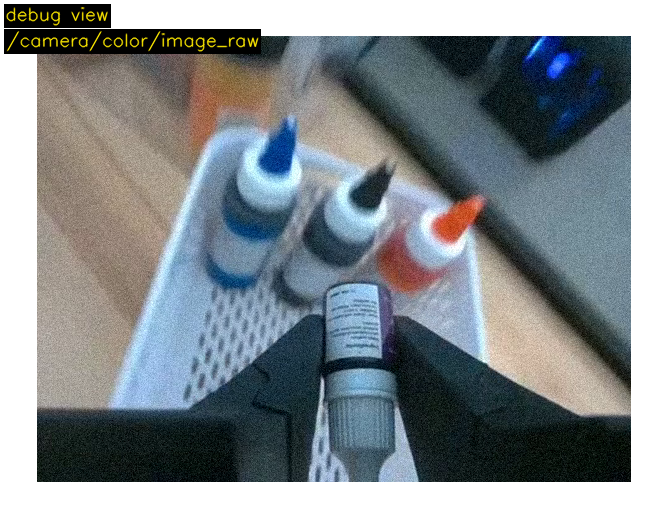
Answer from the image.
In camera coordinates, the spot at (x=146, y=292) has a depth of 23cm.
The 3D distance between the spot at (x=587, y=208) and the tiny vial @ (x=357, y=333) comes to 243cm.
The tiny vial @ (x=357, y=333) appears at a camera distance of 10cm.
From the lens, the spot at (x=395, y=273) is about 22cm away.
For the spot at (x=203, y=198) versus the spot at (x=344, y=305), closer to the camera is the spot at (x=344, y=305).
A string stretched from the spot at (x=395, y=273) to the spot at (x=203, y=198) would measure 11cm.
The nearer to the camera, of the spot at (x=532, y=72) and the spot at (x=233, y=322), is the spot at (x=233, y=322).
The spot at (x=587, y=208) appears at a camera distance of 212cm.
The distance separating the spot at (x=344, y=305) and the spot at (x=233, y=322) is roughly 15cm.
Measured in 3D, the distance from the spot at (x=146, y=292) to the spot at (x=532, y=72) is 226cm.
